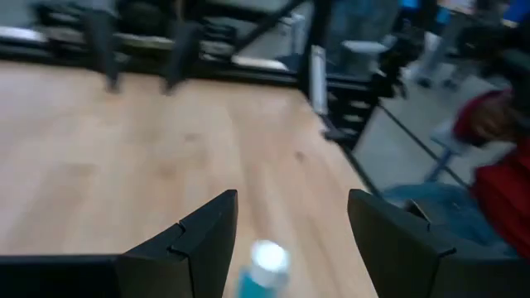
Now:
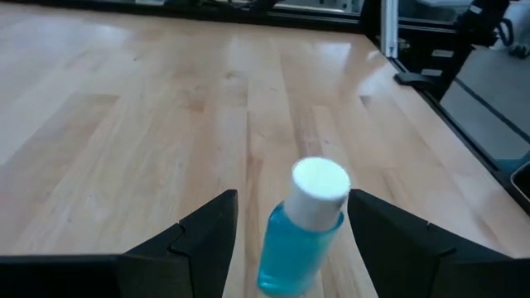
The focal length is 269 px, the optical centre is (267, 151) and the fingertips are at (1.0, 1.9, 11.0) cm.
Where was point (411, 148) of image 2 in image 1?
[332, 198]
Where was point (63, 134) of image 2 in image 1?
[53, 206]
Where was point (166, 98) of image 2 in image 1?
[138, 165]
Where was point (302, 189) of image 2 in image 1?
[261, 266]
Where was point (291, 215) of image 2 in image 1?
[255, 281]
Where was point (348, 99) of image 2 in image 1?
[287, 156]
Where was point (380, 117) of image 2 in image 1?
[311, 172]
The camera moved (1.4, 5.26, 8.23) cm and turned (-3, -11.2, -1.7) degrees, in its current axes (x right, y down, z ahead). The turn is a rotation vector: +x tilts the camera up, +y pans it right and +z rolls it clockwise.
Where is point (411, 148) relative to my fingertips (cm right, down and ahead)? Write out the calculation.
In image 1: (332, 198)
Lens distortion: small
With the camera's turn undone = (332, 198) rotated by (3, 11.2, 1.7) degrees = (389, 189)
Parallax in y = 189 - 148 = 41 px
Pixels from centre = 189 - 151 = 38 px
Depth = (focal length · move down - pixels from centre · move ahead) / parallax = (269 · 5.26 - 38 · 8.23) / 41 = (1414.94 - 312.74) / 41 = 1102.2 / 41 = 26.9 cm
Right of the camera ≈ 14.6 cm
Down from the camera ≈ -0.3 cm
Offset = (right, down, depth) - fingertips = (14.6, -0.3, 26.9) - (1.0, 1.9, 11.0) = (13.6, -2.2, 15.9) cm
Between the fingers? no
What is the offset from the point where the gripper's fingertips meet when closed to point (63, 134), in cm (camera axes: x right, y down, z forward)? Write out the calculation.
In image 1: (53, 206)
Lens distortion: small
With the camera's turn undone = (53, 206) rotated by (3, 11.2, 1.7) degrees = (128, 181)
Parallax in x = 128 - 63 = 65 px
Pixels from centre = 128 - 267 = -139 px
Depth = (focal length · move right - pixels from centre · move ahead) / parallax = (269 · 1.4 - (-139) · 8.23) / 65 = (376.6 - (-1143.97)) / 65 = 1520.57 / 65 = 23.4 cm
Right of the camera ≈ -18.0 cm
Down from the camera ≈ -1.5 cm
Offset = (right, down, depth) - fingertips = (-18.0, -1.5, 23.4) - (1.0, 1.9, 11.0) = (-19.0, -3.4, 12.4) cm
Between the fingers? no
